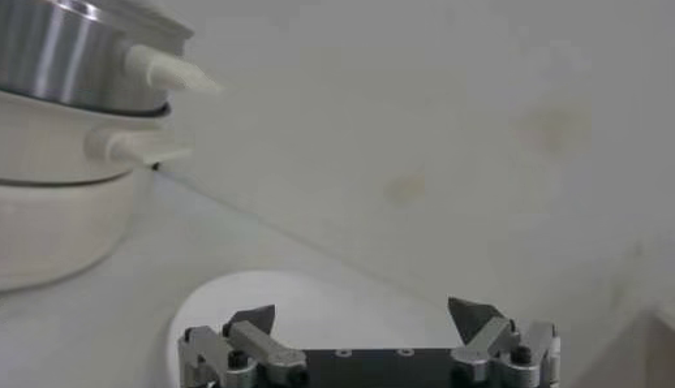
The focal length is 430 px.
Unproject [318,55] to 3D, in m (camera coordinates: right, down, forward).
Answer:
(-0.027, -0.197, 0.621)

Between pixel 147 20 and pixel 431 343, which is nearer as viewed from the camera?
pixel 147 20

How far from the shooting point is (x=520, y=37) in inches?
23.20

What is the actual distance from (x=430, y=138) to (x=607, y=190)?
27.1 centimetres

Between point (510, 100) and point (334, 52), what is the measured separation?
0.848 feet

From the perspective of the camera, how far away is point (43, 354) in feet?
0.92

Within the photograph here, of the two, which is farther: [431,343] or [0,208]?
[431,343]

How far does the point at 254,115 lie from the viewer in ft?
2.11

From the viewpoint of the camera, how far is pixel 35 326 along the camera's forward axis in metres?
0.30

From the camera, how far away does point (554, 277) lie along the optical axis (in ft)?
2.14

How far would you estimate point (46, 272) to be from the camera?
0.33 metres

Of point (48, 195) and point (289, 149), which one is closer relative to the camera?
point (48, 195)

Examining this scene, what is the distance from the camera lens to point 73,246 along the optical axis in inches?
13.09

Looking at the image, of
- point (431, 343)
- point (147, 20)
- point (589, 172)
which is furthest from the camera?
point (589, 172)

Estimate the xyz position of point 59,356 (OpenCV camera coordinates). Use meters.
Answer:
(-0.186, 0.108, 0.284)

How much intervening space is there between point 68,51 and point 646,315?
2.626 feet

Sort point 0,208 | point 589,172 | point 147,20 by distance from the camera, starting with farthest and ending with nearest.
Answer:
point 589,172 > point 147,20 > point 0,208

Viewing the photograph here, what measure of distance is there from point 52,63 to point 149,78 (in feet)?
0.18

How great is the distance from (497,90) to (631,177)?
23.5 cm

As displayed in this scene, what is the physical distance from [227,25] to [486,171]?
43.4 centimetres

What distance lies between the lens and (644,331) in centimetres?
65.3

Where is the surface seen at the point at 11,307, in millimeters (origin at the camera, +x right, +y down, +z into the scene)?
(-233, 81, 304)

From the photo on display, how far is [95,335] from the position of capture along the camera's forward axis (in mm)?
314
